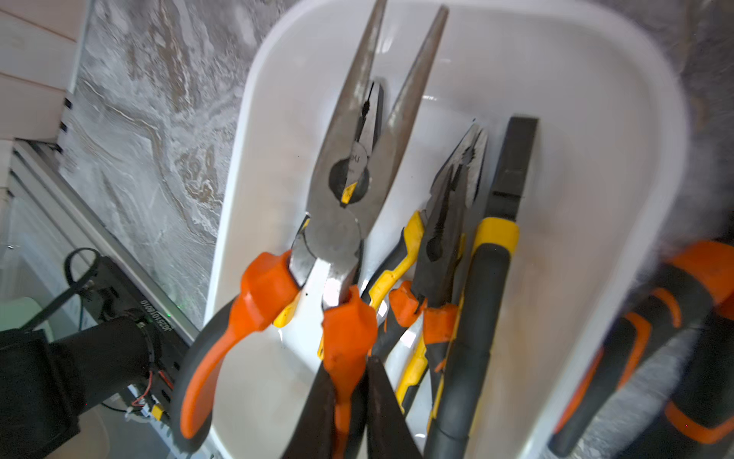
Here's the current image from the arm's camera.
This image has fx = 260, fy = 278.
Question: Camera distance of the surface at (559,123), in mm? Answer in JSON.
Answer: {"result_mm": 129}

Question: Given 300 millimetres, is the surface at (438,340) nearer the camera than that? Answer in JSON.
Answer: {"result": true}

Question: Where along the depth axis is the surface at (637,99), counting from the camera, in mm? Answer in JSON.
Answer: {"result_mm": 95}

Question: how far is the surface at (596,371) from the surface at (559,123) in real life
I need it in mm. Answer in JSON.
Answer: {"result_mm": 112}

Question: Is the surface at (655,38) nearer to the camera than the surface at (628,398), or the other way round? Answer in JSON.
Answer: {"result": "surface at (655,38)"}

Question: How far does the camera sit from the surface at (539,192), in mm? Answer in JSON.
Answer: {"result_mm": 137}

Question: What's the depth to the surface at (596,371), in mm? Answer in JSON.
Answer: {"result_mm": 119}

